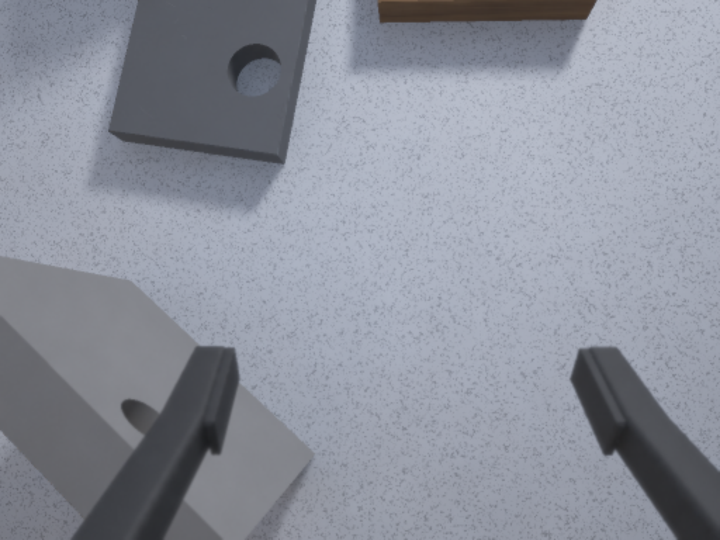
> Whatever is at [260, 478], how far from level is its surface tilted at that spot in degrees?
90
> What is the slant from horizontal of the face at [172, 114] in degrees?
0
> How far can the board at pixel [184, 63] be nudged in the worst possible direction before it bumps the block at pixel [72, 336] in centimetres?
6.7
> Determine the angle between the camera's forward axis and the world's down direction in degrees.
9
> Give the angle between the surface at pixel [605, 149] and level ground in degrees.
0
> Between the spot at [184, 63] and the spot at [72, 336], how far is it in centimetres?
14.7
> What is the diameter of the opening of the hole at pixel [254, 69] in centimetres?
2.6
